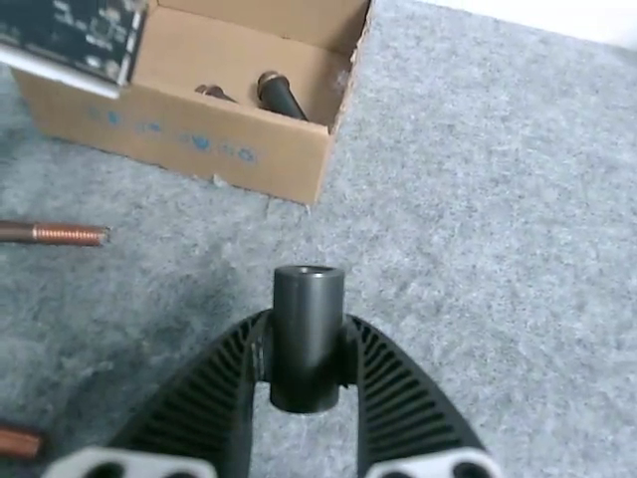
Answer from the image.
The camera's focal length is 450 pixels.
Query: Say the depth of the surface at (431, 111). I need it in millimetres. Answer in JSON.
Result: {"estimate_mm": 297}
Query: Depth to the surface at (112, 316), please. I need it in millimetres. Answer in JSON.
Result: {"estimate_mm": 184}
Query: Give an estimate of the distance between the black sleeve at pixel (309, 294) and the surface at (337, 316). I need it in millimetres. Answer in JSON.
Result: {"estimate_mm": 11}
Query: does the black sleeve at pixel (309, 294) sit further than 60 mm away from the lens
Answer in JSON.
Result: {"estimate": true}
